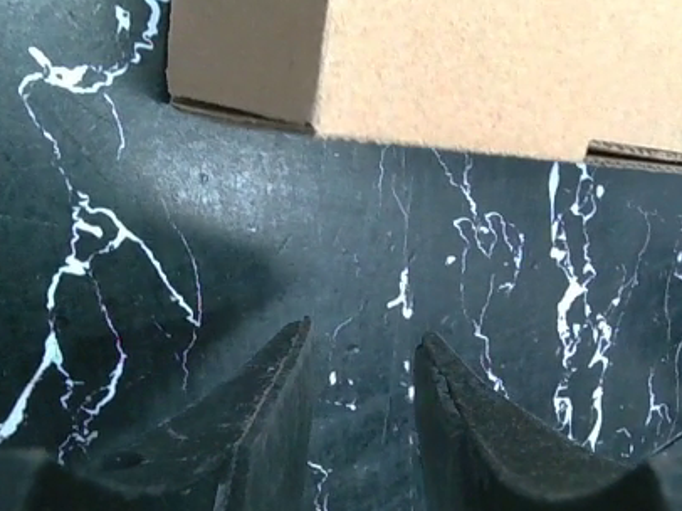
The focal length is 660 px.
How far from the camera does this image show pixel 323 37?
0.291 ft

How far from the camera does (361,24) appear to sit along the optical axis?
0.09 meters

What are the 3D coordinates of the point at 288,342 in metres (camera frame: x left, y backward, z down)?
(0.010, -0.130, 0.017)

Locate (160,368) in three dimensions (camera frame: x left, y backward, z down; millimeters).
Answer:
(43, -157, 27)

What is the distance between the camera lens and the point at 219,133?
0.15 m

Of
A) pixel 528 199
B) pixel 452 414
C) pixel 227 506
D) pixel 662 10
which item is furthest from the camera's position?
pixel 528 199

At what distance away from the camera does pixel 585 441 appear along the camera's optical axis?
0.28 metres

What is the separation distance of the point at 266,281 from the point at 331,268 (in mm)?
19

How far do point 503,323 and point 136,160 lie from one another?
5.32 inches

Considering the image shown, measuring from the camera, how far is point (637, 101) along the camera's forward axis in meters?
0.13

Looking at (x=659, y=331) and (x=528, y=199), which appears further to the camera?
(x=659, y=331)

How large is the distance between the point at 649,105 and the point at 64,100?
116mm

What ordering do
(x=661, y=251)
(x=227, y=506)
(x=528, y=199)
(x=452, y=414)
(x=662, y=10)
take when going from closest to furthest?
(x=227, y=506) → (x=452, y=414) → (x=662, y=10) → (x=528, y=199) → (x=661, y=251)

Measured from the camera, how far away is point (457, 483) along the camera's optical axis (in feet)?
0.25

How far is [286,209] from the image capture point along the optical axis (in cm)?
16.4

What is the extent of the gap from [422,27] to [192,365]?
0.332 feet

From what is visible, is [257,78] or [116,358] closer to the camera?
[257,78]

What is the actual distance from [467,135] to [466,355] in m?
0.12

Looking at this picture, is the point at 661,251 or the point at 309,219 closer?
the point at 309,219

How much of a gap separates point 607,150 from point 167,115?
0.09 meters

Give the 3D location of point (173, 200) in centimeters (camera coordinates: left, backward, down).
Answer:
(3.7, -14.8, -1.2)

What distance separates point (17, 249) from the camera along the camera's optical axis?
0.13 metres

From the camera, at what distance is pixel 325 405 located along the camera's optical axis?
0.19 m
